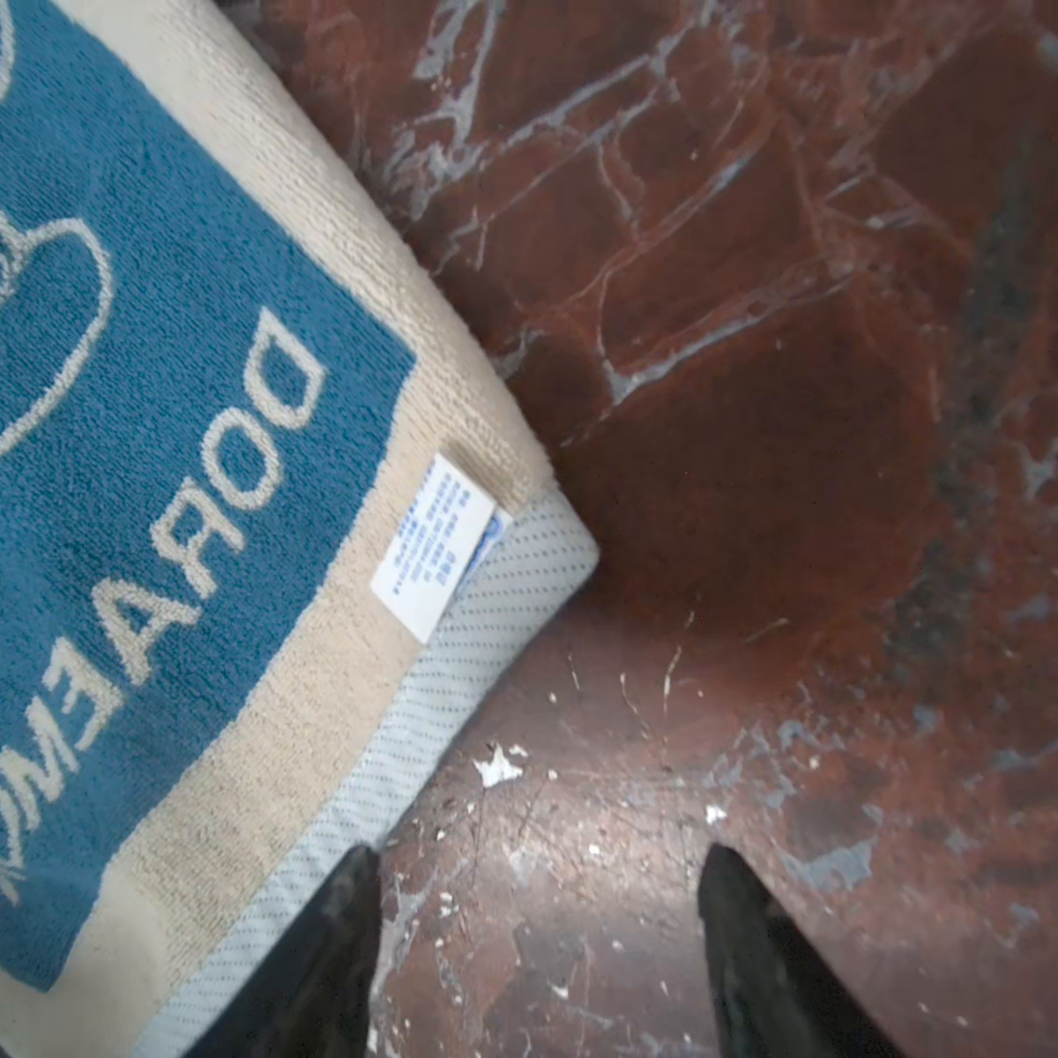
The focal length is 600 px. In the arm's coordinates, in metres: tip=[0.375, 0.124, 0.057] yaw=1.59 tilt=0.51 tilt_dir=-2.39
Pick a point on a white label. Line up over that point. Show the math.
White label: at (423, 567)
Spot straight below the gripper: (600, 743)
Gap right in the image ≈ -0.031 m
Gap up in the image ≈ 0.042 m
Image right, in the arm's axes = (cos(yaw), sin(yaw)) = (cos(1.59), sin(1.59)) = (-0.019, 1.000)
Image up, in the arm's axes = (-sin(yaw), cos(yaw)) = (-1.000, -0.019)
Move = gap right * image right + gap up * image up = -0.031 * (-0.019, 1.000) + 0.042 * (-1.000, -0.019) = (-0.041, -0.032) m
Target = tip + move = (0.375, 0.124) + (-0.041, -0.032) = (0.334, 0.092) m
Length of the move = sqrt((-0.041)^2 + (-0.032)^2) = 0.052 m
Lined up before the move (within 0.02 m)? 0.052 >= 0.02, so no
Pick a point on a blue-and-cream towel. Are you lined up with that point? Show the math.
Blue-and-cream towel: at (100, 376)
Spot straight below the gripper: (600, 743)
Gap right in the image ≈ -0.119 m
Gap up in the image ≈ 0.081 m
Image right, in the arm's axes = (cos(yaw), sin(yaw)) = (cos(1.59), sin(1.59)) = (-0.019, 1.000)
Image up, in the arm's axes = (-sin(yaw), cos(yaw)) = (-1.000, -0.019)
Move = gap right * image right + gap up * image up = -0.119 * (-0.019, 1.000) + 0.081 * (-1.000, -0.019) = (-0.079, -0.121) m
Target = tip + move = (0.375, 0.124) + (-0.079, -0.121) = (0.296, 0.003) m
Length of the move = sqrt((-0.079)^2 + (-0.121)^2) = 0.145 m
Lined up (within 0.02 m)? 0.145 >= 0.02, so no
